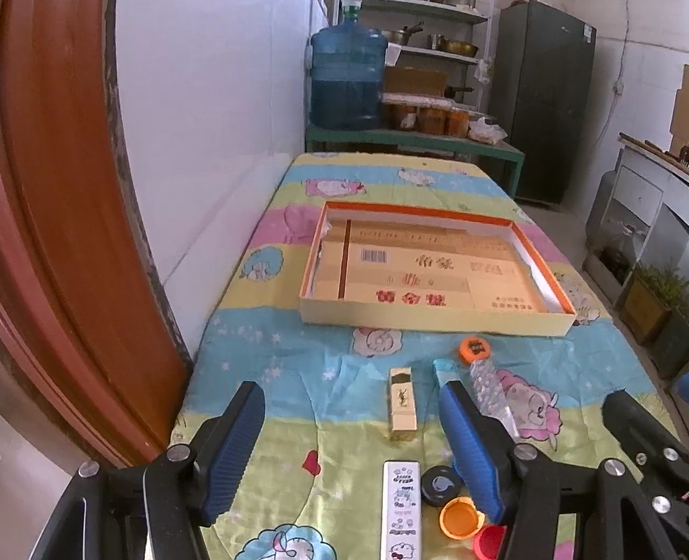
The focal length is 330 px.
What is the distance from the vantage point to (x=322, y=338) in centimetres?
30.5

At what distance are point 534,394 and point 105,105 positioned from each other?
0.401 m

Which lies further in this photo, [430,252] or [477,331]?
[430,252]

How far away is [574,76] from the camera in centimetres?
146.7

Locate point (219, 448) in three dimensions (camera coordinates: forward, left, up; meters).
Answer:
(0.076, 0.034, -0.045)

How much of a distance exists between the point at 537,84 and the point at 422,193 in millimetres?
1800

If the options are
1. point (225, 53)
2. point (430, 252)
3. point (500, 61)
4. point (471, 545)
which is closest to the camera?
point (471, 545)

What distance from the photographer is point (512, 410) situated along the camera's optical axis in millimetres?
242

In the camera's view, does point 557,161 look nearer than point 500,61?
No

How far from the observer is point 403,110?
42.03 inches

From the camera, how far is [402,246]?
440 millimetres

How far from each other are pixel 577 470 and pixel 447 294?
1.011 ft

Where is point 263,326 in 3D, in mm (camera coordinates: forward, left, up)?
(314, 79, -45)

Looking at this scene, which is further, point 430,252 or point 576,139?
point 576,139

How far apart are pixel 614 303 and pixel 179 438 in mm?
1673

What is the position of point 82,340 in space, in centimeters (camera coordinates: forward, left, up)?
(15.2, 16.1, -3.4)

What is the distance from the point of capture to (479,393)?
0.247m

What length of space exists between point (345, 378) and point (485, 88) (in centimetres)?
228.1

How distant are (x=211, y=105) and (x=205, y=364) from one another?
0.264 m

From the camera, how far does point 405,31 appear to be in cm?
171.7

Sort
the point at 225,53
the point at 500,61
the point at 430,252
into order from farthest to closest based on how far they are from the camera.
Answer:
the point at 500,61 → the point at 430,252 → the point at 225,53

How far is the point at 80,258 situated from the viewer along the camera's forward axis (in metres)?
0.146

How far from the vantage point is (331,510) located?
0.585 feet
